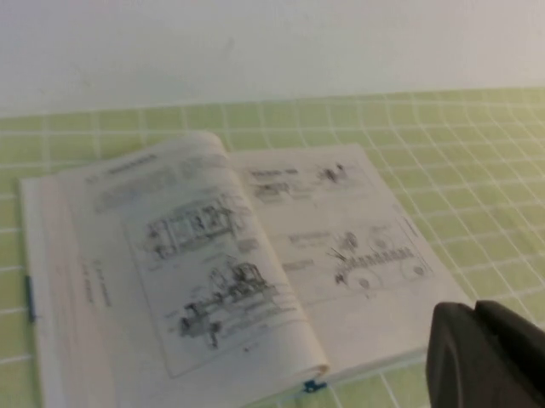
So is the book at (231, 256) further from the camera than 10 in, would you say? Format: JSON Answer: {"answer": true}
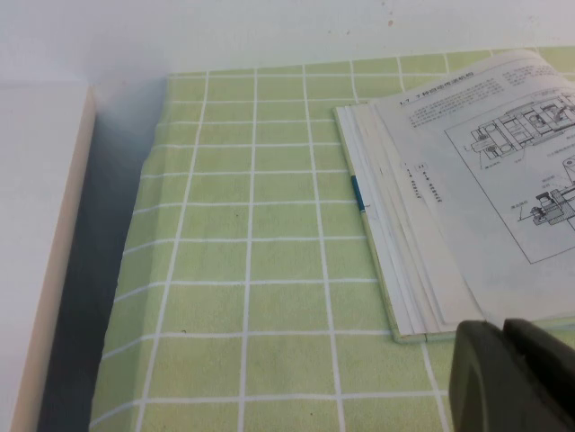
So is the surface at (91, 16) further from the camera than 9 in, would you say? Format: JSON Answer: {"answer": true}
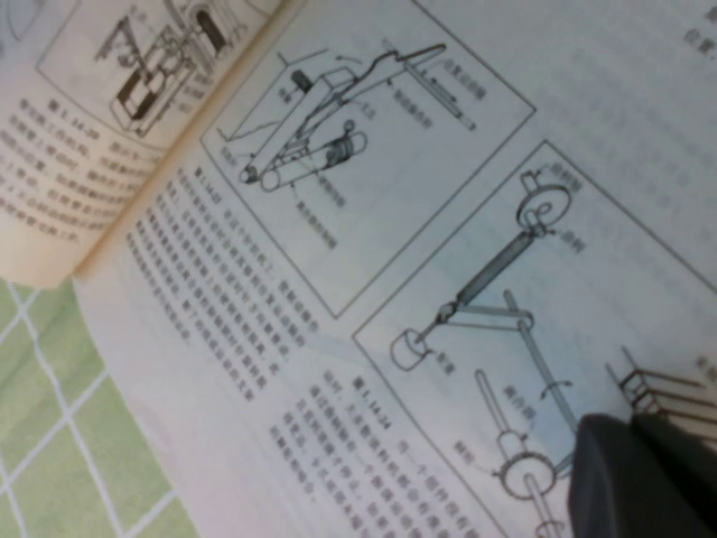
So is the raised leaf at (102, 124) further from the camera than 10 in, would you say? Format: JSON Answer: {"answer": false}
